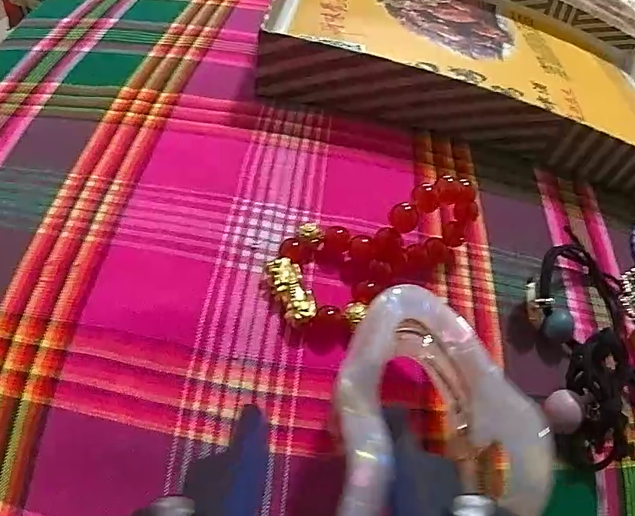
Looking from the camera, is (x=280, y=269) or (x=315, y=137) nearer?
(x=280, y=269)

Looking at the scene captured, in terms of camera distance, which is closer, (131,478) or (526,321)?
(131,478)

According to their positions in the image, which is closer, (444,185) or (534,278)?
(444,185)

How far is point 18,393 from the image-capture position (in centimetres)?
11.7

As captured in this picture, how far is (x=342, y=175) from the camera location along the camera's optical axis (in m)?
0.19

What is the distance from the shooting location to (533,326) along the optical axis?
16.5cm

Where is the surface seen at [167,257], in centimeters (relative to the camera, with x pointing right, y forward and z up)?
(-5.1, 15.5, 0.1)

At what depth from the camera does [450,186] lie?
155mm

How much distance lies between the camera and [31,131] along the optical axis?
0.595ft

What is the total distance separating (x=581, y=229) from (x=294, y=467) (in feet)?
0.57

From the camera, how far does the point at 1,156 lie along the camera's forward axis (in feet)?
0.56

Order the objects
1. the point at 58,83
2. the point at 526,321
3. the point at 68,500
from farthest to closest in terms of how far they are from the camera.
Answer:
1. the point at 58,83
2. the point at 526,321
3. the point at 68,500

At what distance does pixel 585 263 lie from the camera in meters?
0.18

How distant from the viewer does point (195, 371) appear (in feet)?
0.44

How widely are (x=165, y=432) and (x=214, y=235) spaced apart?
71 mm

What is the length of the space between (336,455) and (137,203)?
0.11 m

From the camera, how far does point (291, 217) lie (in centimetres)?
17.5

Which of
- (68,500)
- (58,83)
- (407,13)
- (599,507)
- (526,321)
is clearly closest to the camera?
(68,500)

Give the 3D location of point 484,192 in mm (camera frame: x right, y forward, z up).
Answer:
(75, 205, 30)

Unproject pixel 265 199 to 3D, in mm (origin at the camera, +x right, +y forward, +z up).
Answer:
(-20, 178, 22)

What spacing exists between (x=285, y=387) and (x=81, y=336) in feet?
0.21

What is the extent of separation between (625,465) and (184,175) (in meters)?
0.20

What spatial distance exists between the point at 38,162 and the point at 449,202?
0.537 feet
